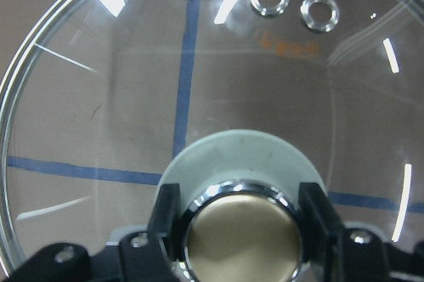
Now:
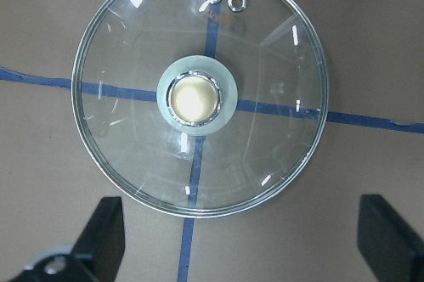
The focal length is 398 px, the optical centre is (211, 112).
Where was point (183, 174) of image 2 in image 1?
hidden
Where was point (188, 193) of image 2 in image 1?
hidden
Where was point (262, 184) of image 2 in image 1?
hidden
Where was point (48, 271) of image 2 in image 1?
on the gripper
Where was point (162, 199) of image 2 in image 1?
hidden
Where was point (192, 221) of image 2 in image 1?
hidden
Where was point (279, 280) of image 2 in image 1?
out of view
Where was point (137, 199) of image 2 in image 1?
hidden
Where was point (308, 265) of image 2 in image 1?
out of view
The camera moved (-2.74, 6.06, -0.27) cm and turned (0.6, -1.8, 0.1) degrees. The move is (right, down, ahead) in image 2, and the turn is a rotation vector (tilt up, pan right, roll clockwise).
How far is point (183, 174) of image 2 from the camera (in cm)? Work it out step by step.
In image 1: hidden, so can't triangulate
Depth by eye ≈ 38.6 cm
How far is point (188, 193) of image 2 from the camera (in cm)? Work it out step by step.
In image 1: hidden, so can't triangulate
Depth by eye ≈ 38.8 cm
